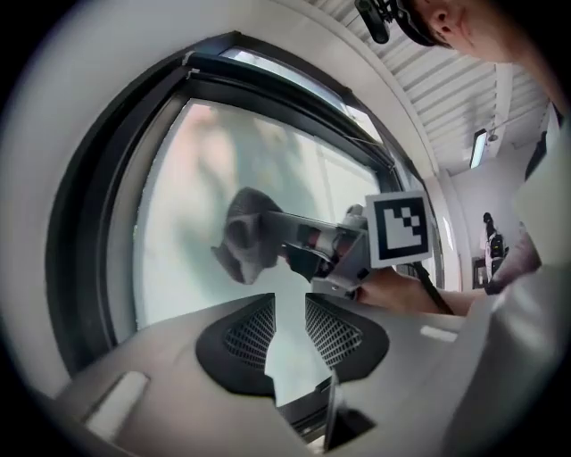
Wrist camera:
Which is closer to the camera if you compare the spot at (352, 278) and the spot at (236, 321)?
The spot at (236, 321)

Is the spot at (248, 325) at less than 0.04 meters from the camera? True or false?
False

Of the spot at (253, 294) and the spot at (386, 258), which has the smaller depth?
The spot at (386, 258)

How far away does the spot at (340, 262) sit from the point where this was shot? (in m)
Approximately 0.115 meters

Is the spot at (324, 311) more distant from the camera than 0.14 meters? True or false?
False

